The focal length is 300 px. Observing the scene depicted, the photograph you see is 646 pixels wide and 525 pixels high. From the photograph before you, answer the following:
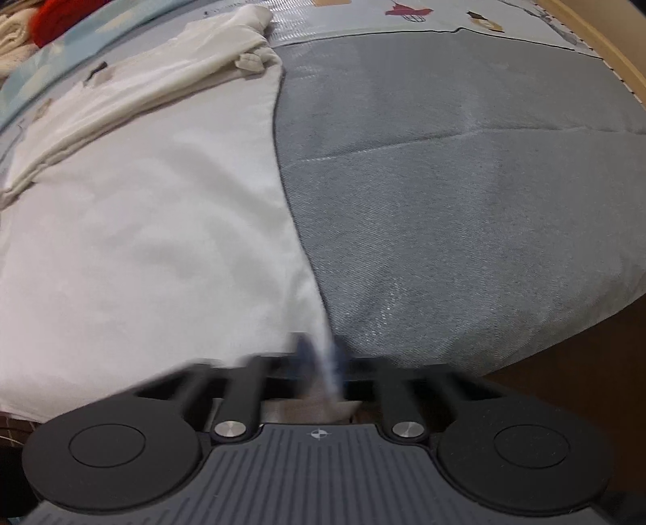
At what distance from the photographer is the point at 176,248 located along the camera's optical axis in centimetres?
20.4

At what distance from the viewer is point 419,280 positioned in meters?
0.18

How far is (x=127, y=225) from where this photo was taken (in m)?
0.22

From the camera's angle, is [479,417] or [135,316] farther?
[135,316]

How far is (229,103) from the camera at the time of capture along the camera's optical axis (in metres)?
0.26

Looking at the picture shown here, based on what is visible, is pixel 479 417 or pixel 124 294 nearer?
pixel 479 417

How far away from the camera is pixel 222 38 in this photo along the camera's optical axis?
249mm

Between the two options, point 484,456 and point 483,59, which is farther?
point 483,59

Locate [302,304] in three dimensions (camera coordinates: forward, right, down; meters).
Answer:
(0.178, -0.010, 0.020)

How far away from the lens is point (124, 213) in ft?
0.73

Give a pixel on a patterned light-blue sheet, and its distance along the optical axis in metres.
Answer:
[424,20], 0.306 metres

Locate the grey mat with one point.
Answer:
[464, 201]

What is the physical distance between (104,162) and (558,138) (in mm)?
478

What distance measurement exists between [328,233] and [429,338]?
9.3cm

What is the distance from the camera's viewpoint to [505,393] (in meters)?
0.07

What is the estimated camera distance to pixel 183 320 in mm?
184

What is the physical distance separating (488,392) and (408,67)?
31.9cm

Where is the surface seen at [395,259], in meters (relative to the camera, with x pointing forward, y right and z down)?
(0.187, 0.048, -0.007)

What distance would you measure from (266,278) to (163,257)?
0.277 feet
